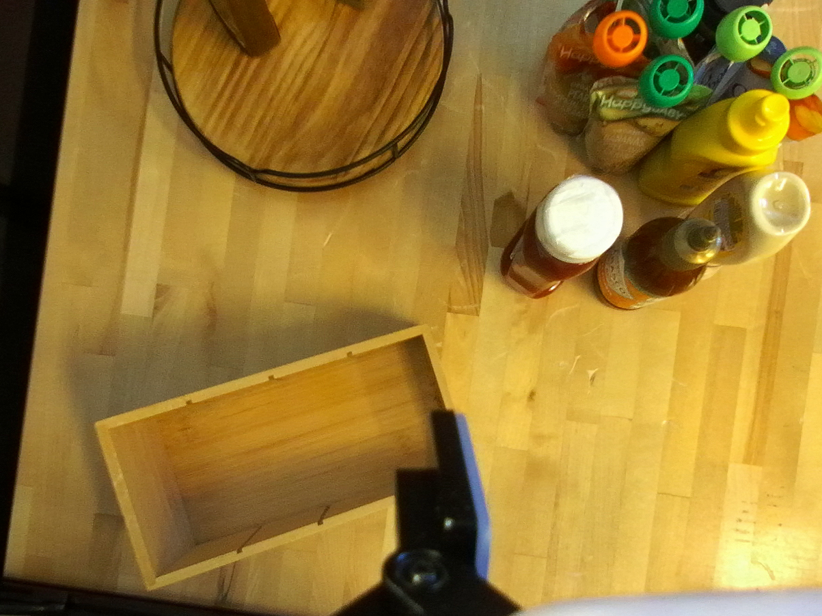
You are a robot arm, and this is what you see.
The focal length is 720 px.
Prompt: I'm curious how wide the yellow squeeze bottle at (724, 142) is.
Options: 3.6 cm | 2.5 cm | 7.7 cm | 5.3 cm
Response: 5.3 cm

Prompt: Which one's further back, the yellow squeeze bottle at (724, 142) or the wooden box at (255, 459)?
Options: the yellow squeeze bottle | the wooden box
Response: the wooden box

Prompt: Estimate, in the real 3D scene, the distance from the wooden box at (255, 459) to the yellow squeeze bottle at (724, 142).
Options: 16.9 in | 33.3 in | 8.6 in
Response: 16.9 in

